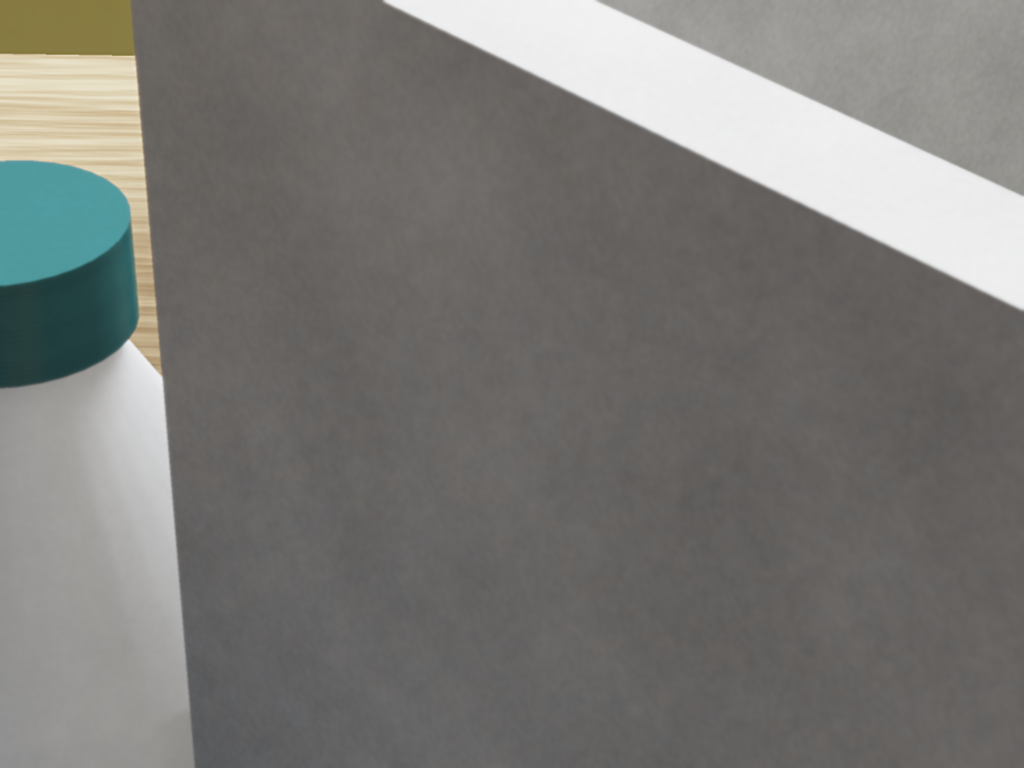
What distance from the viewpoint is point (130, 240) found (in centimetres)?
43.7

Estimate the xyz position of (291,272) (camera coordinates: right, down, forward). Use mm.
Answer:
(-22, -11, 381)

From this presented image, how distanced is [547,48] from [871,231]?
43 millimetres

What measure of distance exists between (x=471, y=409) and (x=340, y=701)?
5.1 cm

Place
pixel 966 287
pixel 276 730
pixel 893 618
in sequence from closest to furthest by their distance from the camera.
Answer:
pixel 966 287, pixel 893 618, pixel 276 730

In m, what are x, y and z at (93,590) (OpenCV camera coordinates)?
(-0.047, 0.023, 0.437)

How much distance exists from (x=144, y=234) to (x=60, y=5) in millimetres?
1220

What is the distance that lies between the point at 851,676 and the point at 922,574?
16 millimetres

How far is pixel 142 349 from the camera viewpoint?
0.737m

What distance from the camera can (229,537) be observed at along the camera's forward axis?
1.342 feet

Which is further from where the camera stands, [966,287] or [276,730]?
[276,730]

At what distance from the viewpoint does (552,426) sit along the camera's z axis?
0.356 meters

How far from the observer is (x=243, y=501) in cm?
40.4

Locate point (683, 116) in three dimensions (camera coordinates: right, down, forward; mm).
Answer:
(15, -23, 330)

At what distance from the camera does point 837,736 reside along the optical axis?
339 mm

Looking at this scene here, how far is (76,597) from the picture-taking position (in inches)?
17.16

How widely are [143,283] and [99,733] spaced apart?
329 millimetres

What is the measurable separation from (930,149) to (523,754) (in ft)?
0.367

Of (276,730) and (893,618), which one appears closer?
(893,618)

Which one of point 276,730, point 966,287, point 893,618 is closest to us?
point 966,287

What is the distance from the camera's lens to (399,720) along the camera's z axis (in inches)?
15.58

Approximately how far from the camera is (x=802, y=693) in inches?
13.42

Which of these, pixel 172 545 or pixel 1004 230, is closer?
pixel 1004 230
